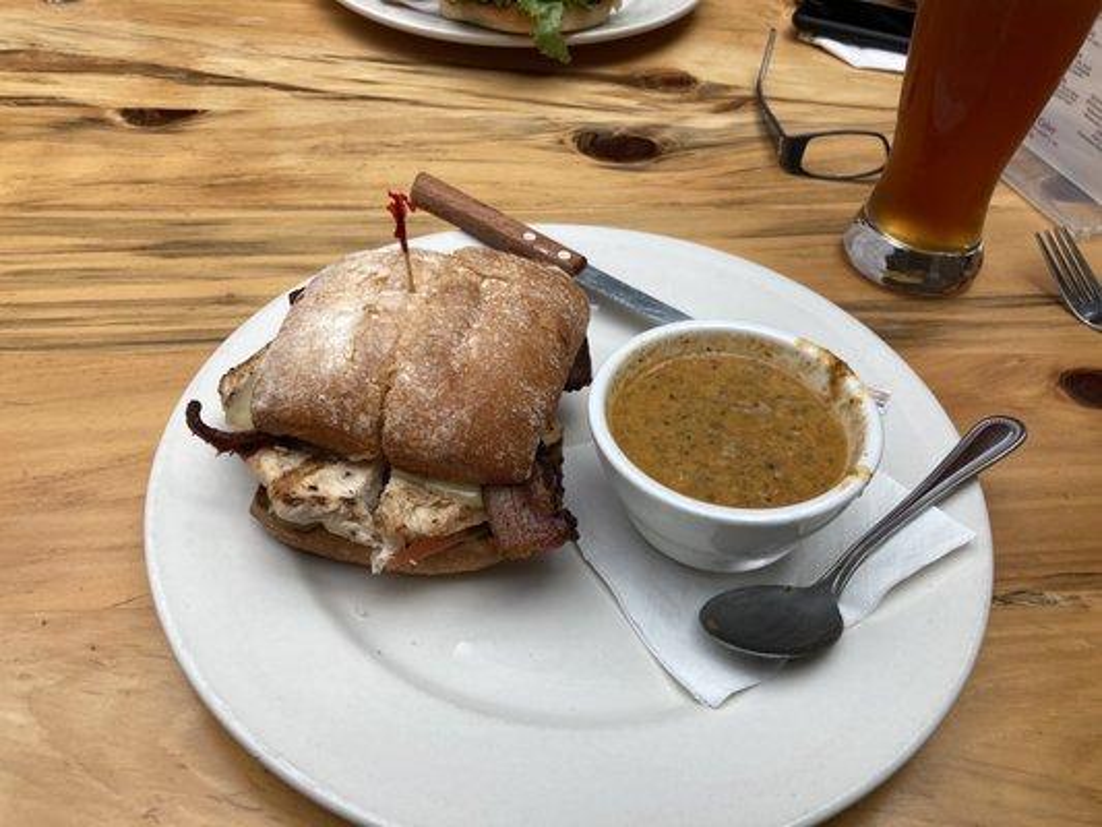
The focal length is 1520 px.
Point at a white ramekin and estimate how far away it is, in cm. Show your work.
Position in the image: (720, 522)
Edge pixels: (617, 493), (879, 414)
Size in pixels = √((879 - 617)² + (493 - 414)²) = 274 px
Physical size ≈ 9.3 cm
Distance from the camera = focal length · physical size / size in pixels = 1520 · 9.3 / 274 = 51.6 cm
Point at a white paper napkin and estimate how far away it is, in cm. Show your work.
Position in the image: (687, 590)
Edge pixels: (604, 582), (972, 536)
Size in pixels = √((972 - 604)² + (582 - 536)²) = 371 px
Physical size ≈ 12.9 cm
Distance from the camera = focal length · physical size / size in pixels = 1520 · 12.9 / 371 = 52.9 cm
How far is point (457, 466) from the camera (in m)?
0.521
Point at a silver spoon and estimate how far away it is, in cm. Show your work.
Position in the image: (817, 602)
Edge pixels: (730, 648), (1020, 424)
Size in pixels = √((1020 - 730)² + (648 - 424)²) = 366 px
Physical size ≈ 12.2 cm
Distance from the camera = focal length · physical size / size in pixels = 1520 · 12.2 / 366 = 50.7 cm
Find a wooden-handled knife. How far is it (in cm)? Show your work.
Position in the image: (534, 247)
Edge pixels: (414, 185), (679, 321)
Size in pixels = √((679 - 414)² + (321 - 185)²) = 298 px
Physical size ≈ 12.6 cm
Distance from the camera = focal length · physical size / size in pixels = 1520 · 12.6 / 298 = 64.3 cm
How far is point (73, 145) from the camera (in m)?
0.733
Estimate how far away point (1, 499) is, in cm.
54.1
